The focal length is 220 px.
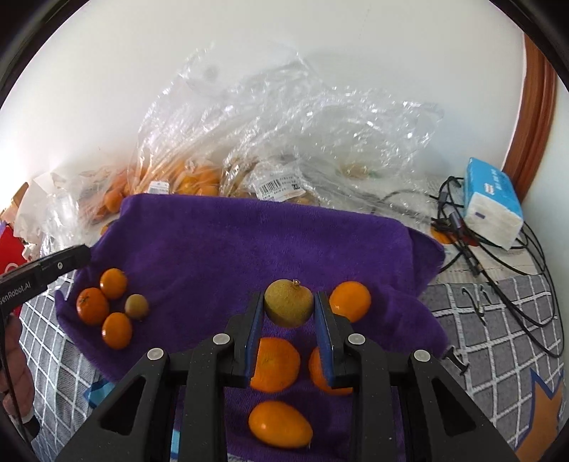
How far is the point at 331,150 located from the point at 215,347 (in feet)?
0.809

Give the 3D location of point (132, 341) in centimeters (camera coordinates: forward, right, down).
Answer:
(15.2, -14.8, 9.4)

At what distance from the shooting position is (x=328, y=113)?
21.4cm

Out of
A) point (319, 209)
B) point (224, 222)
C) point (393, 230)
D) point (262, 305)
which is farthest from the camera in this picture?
point (224, 222)

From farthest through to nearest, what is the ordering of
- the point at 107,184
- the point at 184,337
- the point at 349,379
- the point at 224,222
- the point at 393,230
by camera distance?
the point at 107,184 > the point at 224,222 > the point at 393,230 > the point at 184,337 > the point at 349,379

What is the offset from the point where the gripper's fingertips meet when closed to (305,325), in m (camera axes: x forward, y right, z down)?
(0.034, 0.012, 0.029)

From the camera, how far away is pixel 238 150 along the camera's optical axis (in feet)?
0.890

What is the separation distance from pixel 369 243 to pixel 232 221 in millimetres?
140

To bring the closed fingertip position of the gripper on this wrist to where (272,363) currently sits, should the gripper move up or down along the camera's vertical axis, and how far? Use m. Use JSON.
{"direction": "down", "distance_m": 0.038}

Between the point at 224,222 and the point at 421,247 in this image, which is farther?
the point at 224,222

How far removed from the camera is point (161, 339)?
6.18 inches

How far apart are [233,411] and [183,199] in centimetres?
22.2

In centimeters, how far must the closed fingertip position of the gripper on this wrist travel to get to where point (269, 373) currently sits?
4.8

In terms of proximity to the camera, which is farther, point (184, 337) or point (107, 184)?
point (107, 184)

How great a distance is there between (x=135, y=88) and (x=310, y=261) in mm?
403

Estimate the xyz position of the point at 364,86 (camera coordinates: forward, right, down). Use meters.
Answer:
(0.235, 0.105, -0.216)

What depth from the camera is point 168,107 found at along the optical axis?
0.223 meters

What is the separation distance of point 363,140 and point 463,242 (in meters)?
0.174

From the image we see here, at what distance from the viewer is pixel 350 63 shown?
0.706ft

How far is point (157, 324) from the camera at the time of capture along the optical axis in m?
0.166

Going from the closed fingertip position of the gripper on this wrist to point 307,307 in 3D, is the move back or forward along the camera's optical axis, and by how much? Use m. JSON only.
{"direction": "back", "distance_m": 0.019}

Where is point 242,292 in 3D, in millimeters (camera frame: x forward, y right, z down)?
(187, -40, 44)

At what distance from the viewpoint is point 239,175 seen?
24.6 cm

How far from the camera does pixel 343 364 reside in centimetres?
6.8

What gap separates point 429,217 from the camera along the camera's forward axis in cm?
22.6

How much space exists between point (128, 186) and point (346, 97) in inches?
14.37
